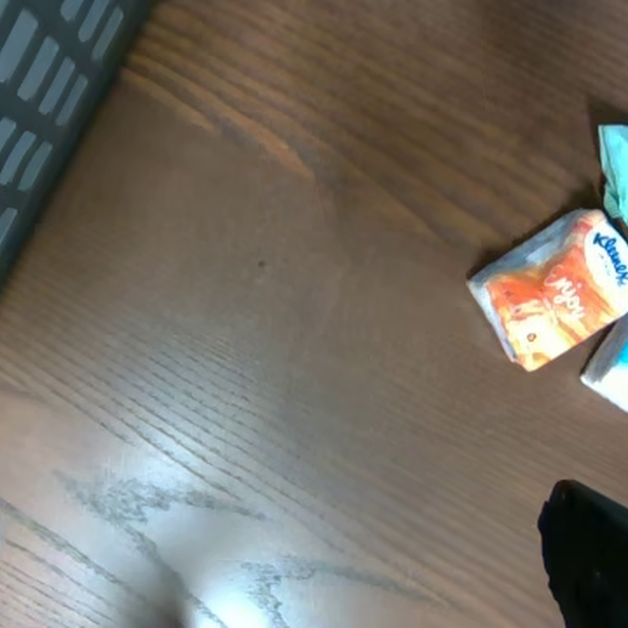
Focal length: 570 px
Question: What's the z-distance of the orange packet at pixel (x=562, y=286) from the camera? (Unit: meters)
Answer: Around 0.272 m.

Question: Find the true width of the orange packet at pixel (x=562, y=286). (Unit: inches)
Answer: I'd estimate 2.9 in.

